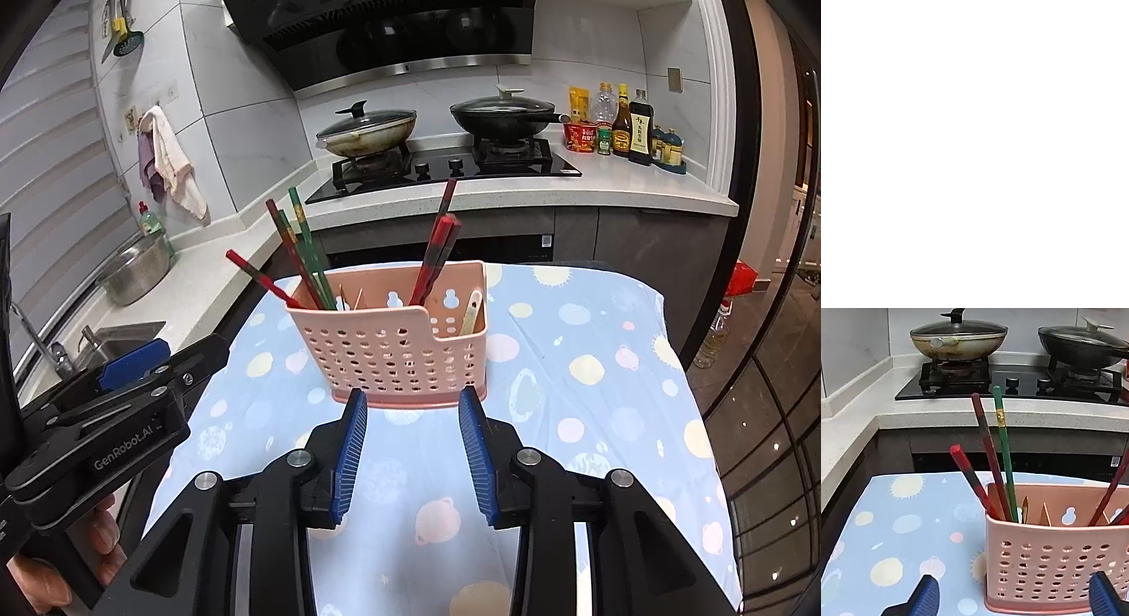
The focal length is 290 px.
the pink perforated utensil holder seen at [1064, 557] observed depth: 10.1 inches
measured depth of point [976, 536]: 16.4 inches
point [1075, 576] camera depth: 10.6 inches
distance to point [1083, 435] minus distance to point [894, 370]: -16.4 inches
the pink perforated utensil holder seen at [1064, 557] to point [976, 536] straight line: 7.2 inches
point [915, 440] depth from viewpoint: 29.6 inches
